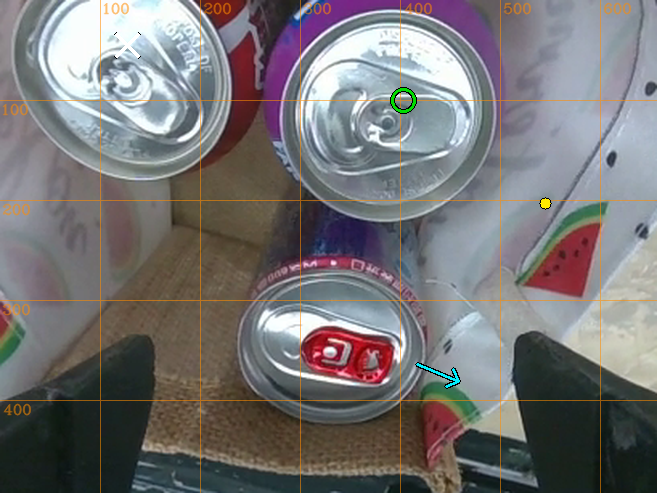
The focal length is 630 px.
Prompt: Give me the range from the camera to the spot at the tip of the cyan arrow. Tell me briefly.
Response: Looks like 16.6cm.

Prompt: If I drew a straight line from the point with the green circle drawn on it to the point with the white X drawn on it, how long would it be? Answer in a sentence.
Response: It comes to 6.8cm.

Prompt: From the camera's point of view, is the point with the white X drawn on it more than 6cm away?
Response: Yes.

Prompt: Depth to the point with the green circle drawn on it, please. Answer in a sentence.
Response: The camera is 15.6cm from the point with the green circle drawn on it.

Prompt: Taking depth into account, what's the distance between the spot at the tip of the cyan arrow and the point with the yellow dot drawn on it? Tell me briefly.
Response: Estimated: 5.3cm.

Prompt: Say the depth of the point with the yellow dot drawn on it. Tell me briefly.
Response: Roughly 16.8cm.

